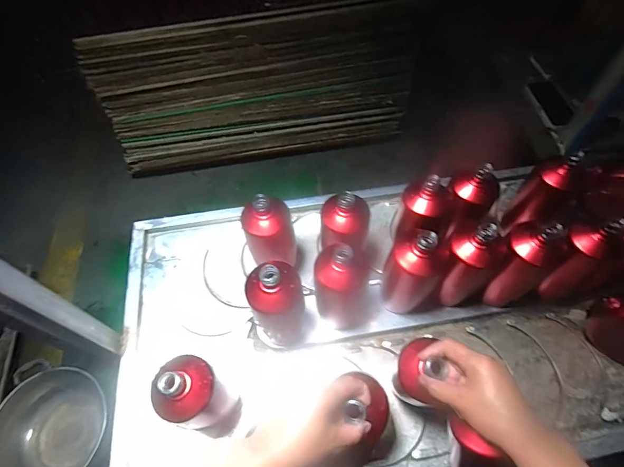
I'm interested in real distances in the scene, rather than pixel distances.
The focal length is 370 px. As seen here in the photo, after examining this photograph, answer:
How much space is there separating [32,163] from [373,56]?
1344 mm

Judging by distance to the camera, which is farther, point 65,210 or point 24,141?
point 65,210

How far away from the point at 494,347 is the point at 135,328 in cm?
63.2

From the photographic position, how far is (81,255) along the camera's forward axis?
1.53 meters

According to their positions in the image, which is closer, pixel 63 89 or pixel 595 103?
pixel 595 103

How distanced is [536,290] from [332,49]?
111.1cm

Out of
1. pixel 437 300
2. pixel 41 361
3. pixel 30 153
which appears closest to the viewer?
pixel 437 300

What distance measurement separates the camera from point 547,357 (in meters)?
0.63

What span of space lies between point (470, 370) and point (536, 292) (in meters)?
0.34

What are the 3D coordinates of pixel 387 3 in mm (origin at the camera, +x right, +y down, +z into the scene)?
(257, -781, 1255)

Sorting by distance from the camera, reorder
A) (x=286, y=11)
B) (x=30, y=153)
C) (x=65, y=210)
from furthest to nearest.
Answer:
(x=65, y=210), (x=30, y=153), (x=286, y=11)

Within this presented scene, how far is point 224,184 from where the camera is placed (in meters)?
1.76

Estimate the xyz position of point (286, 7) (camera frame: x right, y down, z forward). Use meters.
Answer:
(-0.086, -0.758, 1.240)

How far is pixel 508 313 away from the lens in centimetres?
66.5

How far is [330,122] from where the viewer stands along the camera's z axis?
5.253ft

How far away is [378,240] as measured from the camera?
0.77 meters

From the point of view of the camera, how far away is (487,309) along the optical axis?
0.66m

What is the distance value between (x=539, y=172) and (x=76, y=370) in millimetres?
1380

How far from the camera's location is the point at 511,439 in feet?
1.16

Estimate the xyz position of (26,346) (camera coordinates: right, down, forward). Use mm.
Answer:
(-955, 378, 1236)

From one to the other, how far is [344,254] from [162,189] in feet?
4.66

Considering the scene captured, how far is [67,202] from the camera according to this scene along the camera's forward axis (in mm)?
1516

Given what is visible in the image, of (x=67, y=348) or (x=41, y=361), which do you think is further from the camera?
(x=67, y=348)
